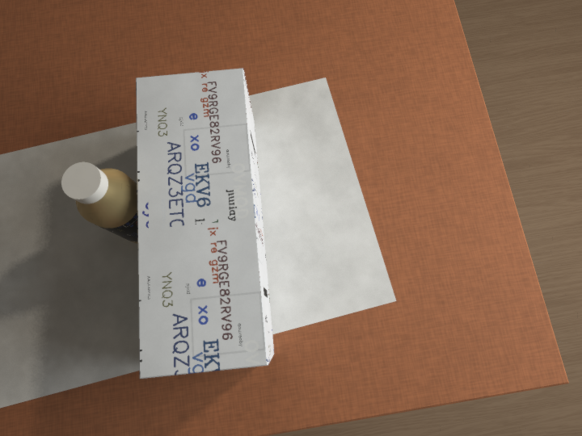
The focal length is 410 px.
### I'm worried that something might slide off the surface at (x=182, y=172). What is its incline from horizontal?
Around 0°.

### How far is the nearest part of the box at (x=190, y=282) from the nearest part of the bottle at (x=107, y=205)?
Around 0.6 cm.

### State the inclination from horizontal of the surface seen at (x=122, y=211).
Around 67°.

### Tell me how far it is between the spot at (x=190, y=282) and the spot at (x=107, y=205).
Around 9.3 cm.

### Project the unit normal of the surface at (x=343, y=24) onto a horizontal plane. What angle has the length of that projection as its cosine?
Around 90°.

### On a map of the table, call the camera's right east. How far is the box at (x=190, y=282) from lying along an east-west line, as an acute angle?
Around 84°.

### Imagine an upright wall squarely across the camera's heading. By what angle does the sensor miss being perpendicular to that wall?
Around 14°.

